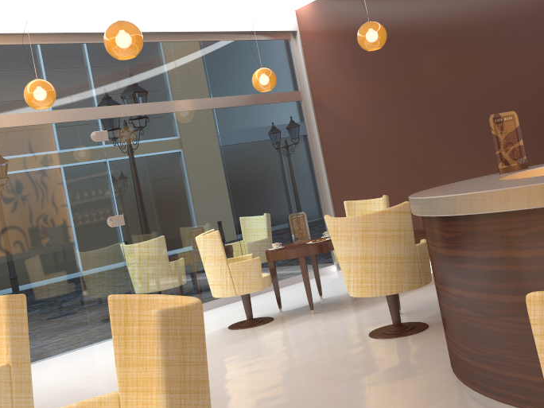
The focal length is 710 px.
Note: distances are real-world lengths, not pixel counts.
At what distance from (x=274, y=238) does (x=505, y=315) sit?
6382 millimetres

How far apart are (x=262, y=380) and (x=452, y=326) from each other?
5.50 ft

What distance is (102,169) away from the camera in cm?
809

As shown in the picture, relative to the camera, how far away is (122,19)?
27.4 feet

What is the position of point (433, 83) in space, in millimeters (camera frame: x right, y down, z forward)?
(1928, -1442, 8388)

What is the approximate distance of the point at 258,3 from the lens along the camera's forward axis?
9657mm

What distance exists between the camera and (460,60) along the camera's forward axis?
801 cm

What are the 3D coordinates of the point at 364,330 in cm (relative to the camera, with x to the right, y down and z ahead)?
(77, 105, 593)

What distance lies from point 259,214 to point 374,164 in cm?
167

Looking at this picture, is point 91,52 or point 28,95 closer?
point 28,95

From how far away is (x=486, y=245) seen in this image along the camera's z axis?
326cm

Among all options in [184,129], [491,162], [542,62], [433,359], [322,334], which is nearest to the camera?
[433,359]

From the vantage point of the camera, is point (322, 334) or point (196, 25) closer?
point (322, 334)

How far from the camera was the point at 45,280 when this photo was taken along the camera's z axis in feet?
24.8

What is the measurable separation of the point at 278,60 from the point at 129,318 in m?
7.79

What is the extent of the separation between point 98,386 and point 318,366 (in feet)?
6.23

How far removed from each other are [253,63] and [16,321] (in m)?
6.56

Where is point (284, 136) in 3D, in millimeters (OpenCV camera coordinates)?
(172, -946, 9836)

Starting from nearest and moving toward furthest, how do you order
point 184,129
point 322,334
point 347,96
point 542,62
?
point 322,334 → point 542,62 → point 184,129 → point 347,96

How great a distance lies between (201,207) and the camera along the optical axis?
29.1 ft

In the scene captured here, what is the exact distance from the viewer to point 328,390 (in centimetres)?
442

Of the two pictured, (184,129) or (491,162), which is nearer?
(491,162)

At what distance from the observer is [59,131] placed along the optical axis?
7819 millimetres
